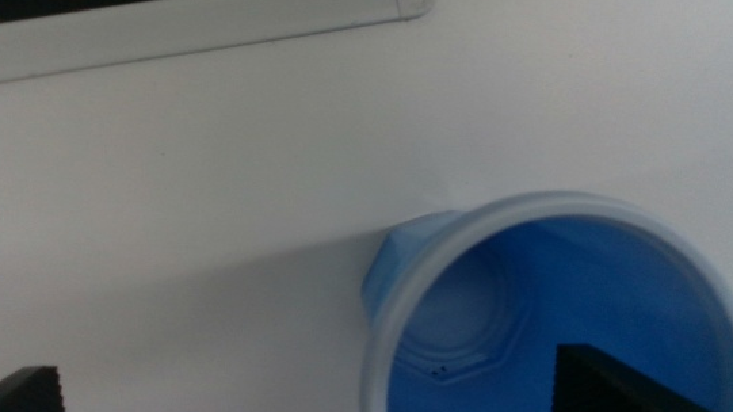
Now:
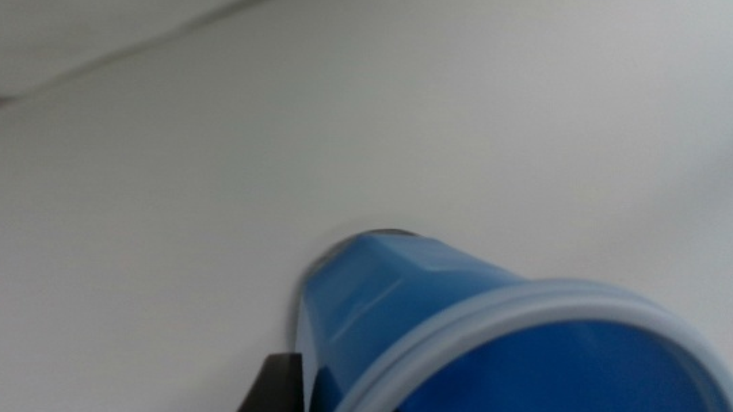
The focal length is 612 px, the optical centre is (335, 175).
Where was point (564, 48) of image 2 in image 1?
out of view
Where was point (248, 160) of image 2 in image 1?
out of view
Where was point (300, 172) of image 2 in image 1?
out of view
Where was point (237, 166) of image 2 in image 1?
out of view
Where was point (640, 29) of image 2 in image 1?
out of view
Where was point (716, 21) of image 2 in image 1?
out of view
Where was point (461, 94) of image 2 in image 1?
out of view
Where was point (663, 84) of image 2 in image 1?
out of view
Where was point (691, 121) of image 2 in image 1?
out of view
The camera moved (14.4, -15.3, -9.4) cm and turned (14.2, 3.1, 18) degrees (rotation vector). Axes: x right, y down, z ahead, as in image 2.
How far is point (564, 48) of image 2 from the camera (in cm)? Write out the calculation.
In image 1: out of view, so can't triangulate
Depth ≈ 28.6 cm
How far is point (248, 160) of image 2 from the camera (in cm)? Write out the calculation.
In image 1: out of view, so can't triangulate
Depth ≈ 26.7 cm
